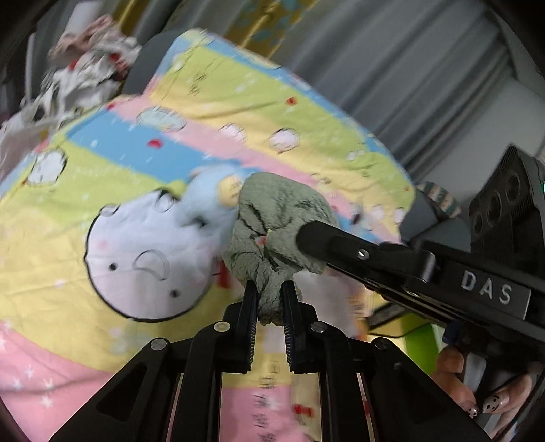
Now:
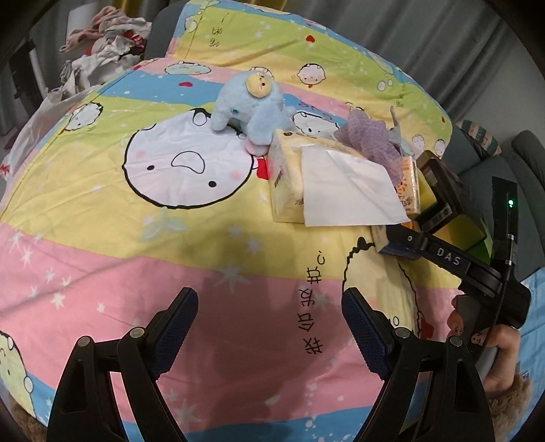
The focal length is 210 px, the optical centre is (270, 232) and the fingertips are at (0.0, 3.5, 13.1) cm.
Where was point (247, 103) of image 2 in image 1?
[216, 212]
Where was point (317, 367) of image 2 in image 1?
out of view
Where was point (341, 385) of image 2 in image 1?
out of view
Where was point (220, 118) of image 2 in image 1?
[185, 218]
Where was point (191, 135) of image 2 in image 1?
[155, 227]
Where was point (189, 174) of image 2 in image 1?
[152, 280]
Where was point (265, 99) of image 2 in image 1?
[233, 210]
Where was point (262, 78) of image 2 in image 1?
[234, 188]
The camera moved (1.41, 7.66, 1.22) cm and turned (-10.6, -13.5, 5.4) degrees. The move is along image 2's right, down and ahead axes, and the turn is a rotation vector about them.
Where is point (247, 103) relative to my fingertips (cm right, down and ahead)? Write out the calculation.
Match in image 1: (216, 212)
Lens distortion: too large to triangulate
Depth by eye ≈ 17.9 cm
Right of the camera ≈ -2.2 cm
Down from the camera ≈ -12.8 cm
Offset = (right, down, depth) - fingertips = (-2.2, -12.8, 17.9) - (0.0, 3.5, 13.1) = (-2.2, -16.3, 4.8) cm
Is that point where the fingertips would close? no
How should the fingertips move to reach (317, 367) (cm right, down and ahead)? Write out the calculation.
Match in image 1: out of view, so can't triangulate
Depth by eye ≈ 12.8 cm
Right of the camera ≈ 3.4 cm
Down from the camera ≈ 9.9 cm
Offset = (right, down, depth) - fingertips = (3.4, 9.9, 12.8) - (0.0, 3.5, 13.1) = (3.4, 6.4, -0.3) cm
Is that point where the fingertips would close? no
